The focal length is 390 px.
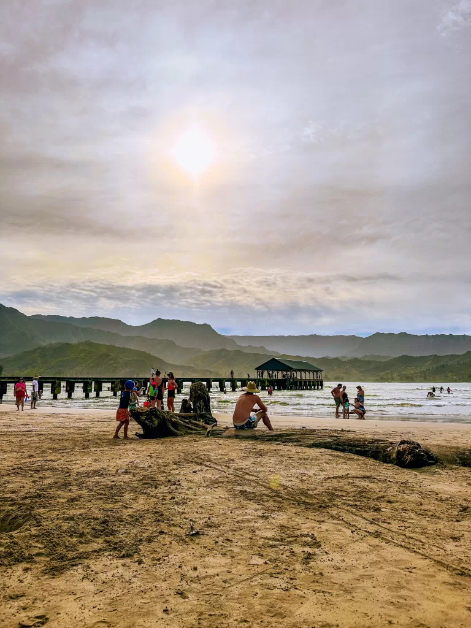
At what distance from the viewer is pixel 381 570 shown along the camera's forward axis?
3.29m

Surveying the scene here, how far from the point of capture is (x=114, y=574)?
3.23 metres

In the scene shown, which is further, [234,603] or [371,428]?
[371,428]

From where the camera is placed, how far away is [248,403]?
10.6m

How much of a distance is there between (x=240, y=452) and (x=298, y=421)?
9.30 meters

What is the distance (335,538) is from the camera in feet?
12.8

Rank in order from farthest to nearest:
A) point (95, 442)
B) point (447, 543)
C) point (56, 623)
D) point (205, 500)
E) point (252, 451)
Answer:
point (95, 442) > point (252, 451) > point (205, 500) > point (447, 543) > point (56, 623)

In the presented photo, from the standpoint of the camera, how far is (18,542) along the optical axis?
3.81 m

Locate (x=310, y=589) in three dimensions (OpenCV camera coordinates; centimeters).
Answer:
(57, 210, 300)

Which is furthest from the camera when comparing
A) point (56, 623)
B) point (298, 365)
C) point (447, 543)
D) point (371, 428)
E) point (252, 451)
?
point (298, 365)

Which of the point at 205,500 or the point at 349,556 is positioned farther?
the point at 205,500

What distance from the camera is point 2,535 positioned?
3.99 metres

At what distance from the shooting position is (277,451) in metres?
8.27

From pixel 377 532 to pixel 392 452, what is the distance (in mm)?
3662

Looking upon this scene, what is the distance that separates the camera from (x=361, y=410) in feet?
60.1

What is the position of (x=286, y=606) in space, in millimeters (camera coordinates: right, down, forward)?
(362, 2069, 2777)

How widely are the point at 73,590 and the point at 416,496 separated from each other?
4307 millimetres

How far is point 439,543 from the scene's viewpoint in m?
3.78

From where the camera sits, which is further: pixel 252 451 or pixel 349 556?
pixel 252 451

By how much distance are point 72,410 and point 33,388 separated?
99.7 inches

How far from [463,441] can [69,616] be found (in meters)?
10.3

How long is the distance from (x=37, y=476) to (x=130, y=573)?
11.9 feet

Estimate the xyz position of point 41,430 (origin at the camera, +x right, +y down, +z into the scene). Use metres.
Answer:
(-5.96, 3.59, 12.08)
